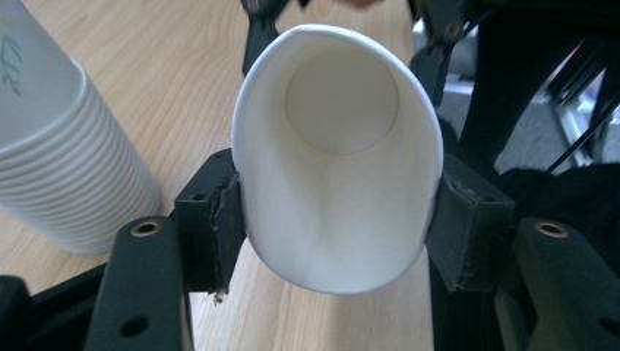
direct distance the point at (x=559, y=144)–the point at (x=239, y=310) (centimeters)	132.3
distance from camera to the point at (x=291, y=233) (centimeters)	10.8
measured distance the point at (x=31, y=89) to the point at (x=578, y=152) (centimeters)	142.2
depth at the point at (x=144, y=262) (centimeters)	6.2
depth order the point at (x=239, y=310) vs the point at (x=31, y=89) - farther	point at (x=239, y=310)
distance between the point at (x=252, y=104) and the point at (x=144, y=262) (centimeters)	5.2
